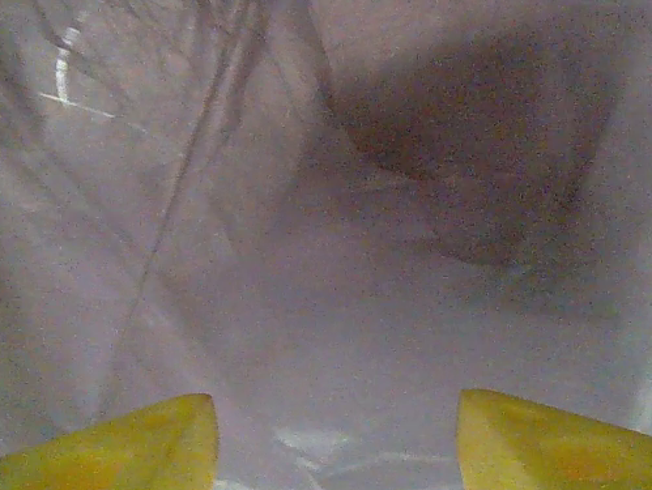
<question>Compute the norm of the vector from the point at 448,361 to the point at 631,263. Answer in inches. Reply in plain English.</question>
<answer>The Euclidean distance from the point at 448,361 to the point at 631,263 measures 1.7in.</answer>
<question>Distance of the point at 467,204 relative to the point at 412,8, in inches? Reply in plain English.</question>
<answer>The point at 412,8 and the point at 467,204 are 1.4in apart.</answer>
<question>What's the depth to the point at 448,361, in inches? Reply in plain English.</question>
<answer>The distance from the camera to the point at 448,361 comes out to 4.6in.</answer>
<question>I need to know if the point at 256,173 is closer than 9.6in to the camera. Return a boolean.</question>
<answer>True</answer>
